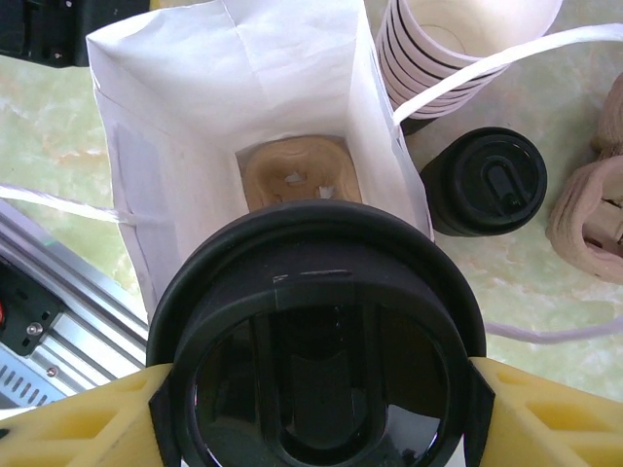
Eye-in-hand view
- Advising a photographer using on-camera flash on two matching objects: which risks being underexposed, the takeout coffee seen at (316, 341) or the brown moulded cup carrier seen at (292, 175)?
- the brown moulded cup carrier
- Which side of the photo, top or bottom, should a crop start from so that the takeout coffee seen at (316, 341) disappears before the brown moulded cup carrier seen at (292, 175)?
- bottom
